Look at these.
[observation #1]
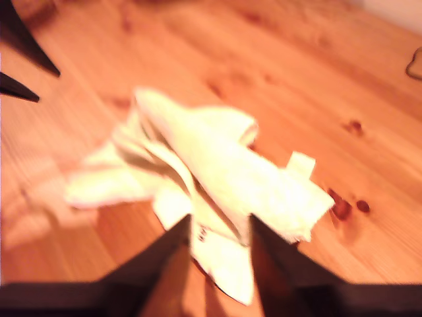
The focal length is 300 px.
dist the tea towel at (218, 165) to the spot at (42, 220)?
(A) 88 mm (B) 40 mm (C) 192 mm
C
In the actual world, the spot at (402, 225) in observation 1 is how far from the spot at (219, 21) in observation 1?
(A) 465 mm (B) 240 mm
A
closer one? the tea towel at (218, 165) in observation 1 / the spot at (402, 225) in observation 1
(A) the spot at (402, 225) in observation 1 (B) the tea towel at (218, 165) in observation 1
B
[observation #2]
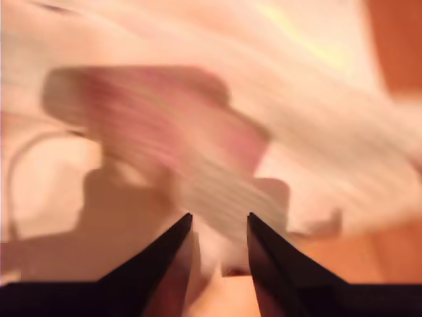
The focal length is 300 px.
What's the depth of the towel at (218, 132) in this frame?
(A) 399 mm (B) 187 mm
B
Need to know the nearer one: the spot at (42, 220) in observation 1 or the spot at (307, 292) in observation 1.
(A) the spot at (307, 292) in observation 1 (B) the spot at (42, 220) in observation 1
A
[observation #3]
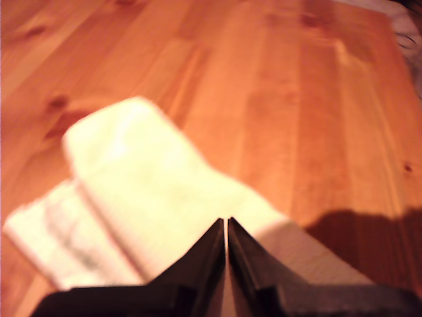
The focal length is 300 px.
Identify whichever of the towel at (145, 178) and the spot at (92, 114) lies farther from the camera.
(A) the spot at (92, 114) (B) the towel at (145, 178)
A
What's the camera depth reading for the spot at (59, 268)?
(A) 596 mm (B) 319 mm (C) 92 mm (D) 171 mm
D
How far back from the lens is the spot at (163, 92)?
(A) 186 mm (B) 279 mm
B
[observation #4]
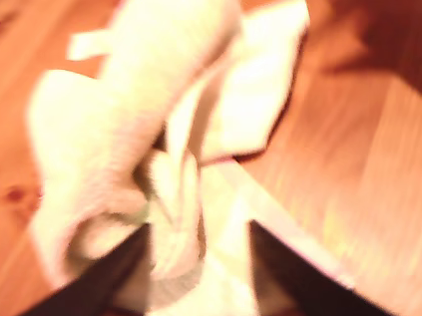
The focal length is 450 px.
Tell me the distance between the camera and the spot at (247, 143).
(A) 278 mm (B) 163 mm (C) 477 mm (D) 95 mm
A
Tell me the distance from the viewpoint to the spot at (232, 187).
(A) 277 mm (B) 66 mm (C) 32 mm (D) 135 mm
A
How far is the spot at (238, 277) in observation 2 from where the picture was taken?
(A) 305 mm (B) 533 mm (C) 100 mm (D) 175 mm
D
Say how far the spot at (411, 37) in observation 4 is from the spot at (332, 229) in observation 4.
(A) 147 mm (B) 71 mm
A
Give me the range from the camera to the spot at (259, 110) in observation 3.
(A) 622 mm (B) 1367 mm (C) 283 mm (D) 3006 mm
C
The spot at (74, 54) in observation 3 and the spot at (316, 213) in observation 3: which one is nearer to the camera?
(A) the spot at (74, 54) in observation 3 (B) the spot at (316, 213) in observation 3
B
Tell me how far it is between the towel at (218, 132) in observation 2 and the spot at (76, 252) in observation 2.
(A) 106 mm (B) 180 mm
A
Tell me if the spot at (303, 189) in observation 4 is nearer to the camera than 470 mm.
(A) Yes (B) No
A
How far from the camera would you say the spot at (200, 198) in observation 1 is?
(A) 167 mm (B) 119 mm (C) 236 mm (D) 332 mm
D
